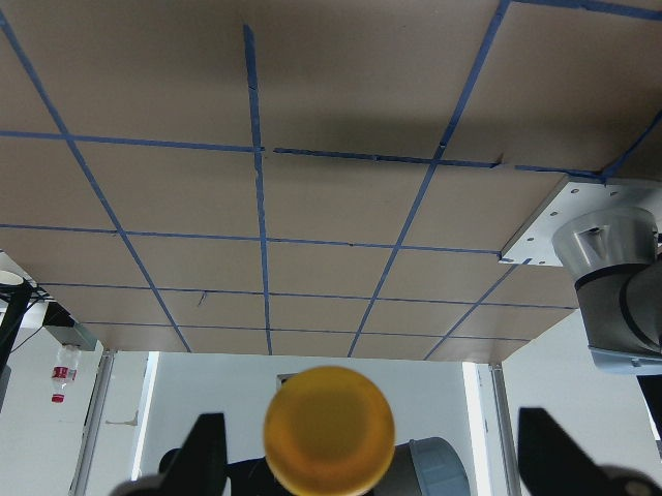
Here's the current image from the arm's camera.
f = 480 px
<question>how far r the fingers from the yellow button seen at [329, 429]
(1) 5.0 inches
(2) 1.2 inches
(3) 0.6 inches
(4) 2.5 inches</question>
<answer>(2)</answer>
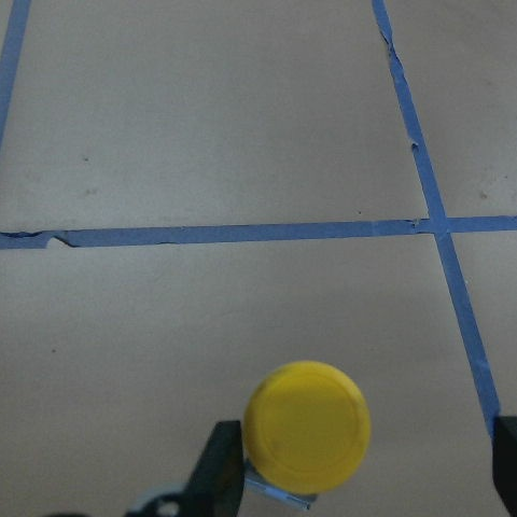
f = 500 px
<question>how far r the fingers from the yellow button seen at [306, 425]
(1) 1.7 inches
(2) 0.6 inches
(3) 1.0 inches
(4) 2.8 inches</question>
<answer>(3)</answer>
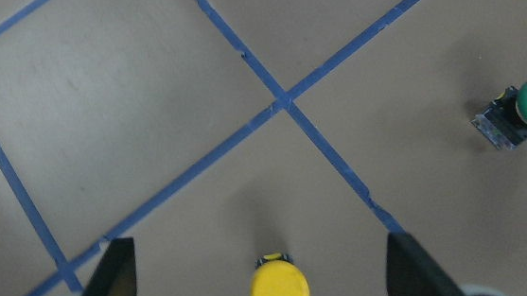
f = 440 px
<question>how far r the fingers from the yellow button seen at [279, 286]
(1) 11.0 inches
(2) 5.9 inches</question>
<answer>(2)</answer>
